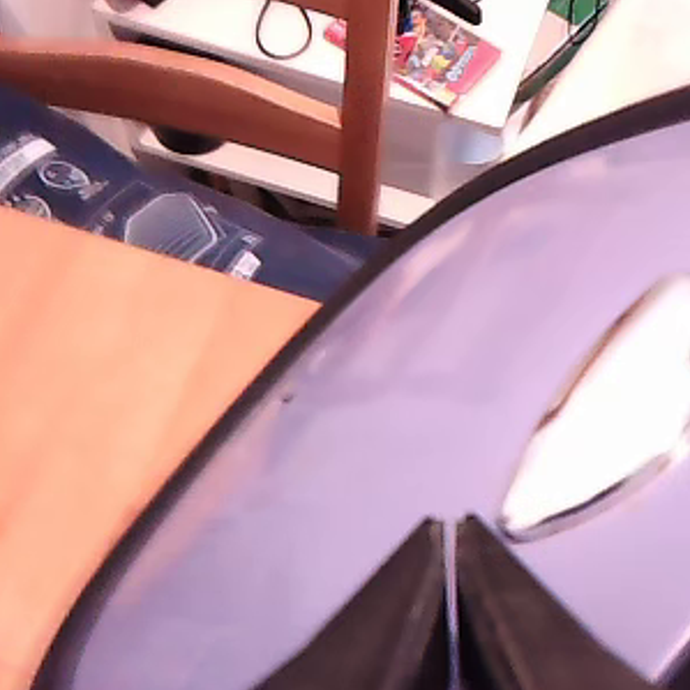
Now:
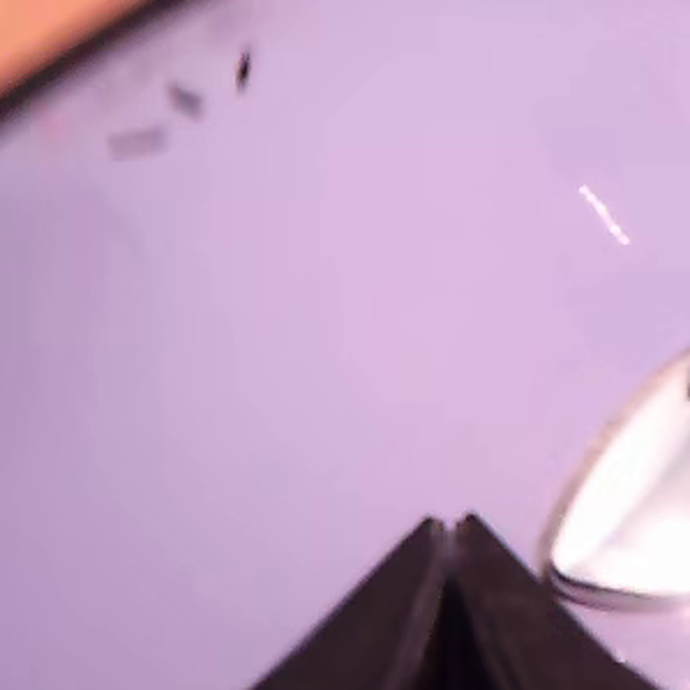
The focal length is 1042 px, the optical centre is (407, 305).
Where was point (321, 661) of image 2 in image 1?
on the gripper
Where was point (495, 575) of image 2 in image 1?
on the gripper
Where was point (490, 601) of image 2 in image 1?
on the gripper
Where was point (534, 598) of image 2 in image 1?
on the gripper
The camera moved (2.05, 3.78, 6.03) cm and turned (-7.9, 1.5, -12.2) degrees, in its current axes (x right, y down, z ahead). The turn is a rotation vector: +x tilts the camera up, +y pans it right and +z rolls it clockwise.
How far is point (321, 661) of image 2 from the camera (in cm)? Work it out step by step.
In image 1: it moves with the camera, so can't triangulate
Depth ≈ 9.4 cm
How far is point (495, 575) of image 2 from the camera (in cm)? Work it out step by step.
In image 1: it moves with the camera, so can't triangulate
Depth ≈ 11.2 cm
